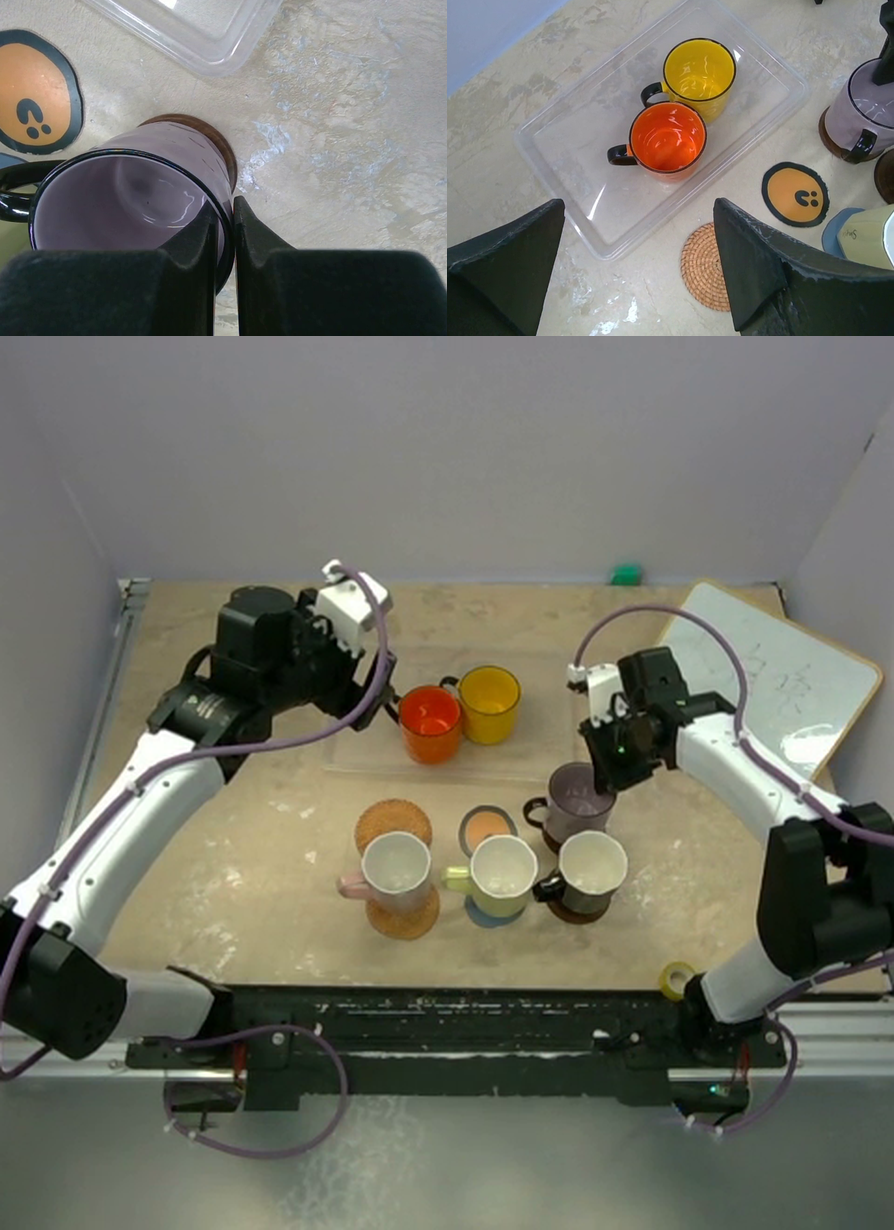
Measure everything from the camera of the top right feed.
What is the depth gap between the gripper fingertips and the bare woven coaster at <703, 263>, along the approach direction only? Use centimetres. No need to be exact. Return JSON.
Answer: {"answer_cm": 7}
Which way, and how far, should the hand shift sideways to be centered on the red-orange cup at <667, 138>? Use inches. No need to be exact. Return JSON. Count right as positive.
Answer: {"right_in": 1}
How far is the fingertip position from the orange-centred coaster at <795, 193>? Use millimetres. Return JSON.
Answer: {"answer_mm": 315}
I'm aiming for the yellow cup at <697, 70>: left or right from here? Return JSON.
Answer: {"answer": "right"}
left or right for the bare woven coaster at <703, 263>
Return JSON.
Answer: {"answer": "right"}
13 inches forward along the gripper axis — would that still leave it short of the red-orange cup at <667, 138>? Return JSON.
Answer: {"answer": false}
